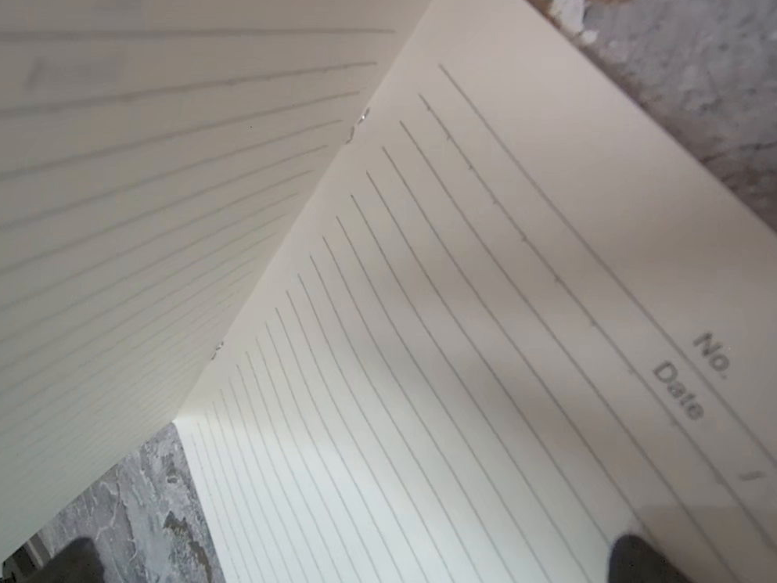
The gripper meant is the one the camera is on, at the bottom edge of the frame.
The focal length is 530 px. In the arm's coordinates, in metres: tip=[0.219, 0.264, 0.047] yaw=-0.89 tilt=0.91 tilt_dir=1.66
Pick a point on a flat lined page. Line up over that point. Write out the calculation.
Flat lined page: pixel (452, 376)
Where the gripper would land: (483, 507)
Gap right in the picture ≈ -0.008 m
Gap up in the picture ≈ 0.027 m
Picture right, in the arm's axes = (cos(yaw), sin(yaw)) = (cos(-0.89), sin(-0.89)) = (0.629, -0.777)
Picture up, in the arm's axes = (-sin(yaw), cos(yaw)) = (0.777, 0.629)
Move = gap right × picture right + gap up × picture up = -0.008 × (0.629, -0.777) + 0.027 × (0.777, 0.629) = (0.016, 0.023) m
New position = tip + move = (0.219, 0.264) + (0.016, 0.023) = (0.235, 0.287) m
Length of the move = √(0.016² + 0.023²) = 0.028 m
Lined up already (within 0.02 m)? 0.028 ≥ 0.02, so no
